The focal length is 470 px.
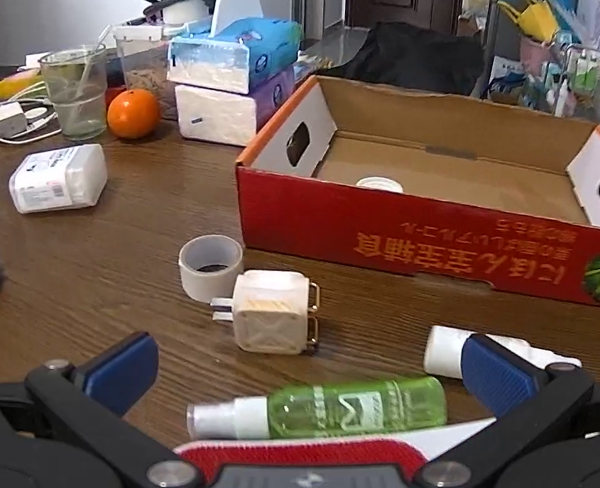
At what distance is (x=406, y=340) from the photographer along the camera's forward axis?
289mm

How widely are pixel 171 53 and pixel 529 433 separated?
0.489m

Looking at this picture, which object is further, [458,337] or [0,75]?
[0,75]

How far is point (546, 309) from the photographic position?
30.5 cm

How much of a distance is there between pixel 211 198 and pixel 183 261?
12.2 cm

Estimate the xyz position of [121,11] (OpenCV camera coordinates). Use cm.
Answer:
(-124.9, -159.2, 278.7)

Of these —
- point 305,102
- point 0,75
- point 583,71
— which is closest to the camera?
point 305,102

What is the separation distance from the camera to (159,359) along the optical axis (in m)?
0.272

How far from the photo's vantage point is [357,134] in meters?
0.515

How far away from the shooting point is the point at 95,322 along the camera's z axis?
0.966 feet

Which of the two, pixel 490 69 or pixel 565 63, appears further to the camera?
pixel 490 69

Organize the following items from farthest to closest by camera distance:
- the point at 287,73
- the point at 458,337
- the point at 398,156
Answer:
the point at 287,73
the point at 398,156
the point at 458,337

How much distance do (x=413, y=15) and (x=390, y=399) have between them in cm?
472.8

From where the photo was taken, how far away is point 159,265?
34.3cm

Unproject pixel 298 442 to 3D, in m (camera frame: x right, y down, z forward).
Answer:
(-0.001, 0.091, 0.201)

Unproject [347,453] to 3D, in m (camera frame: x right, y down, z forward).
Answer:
(0.021, 0.094, 0.195)

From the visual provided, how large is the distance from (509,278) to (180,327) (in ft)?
0.755

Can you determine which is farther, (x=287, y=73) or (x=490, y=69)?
(x=490, y=69)

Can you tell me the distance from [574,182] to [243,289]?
382 millimetres

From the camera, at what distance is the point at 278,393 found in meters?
0.225

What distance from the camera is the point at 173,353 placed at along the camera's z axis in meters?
0.277

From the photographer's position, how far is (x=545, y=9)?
203.8 centimetres

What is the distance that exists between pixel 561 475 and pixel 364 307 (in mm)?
260
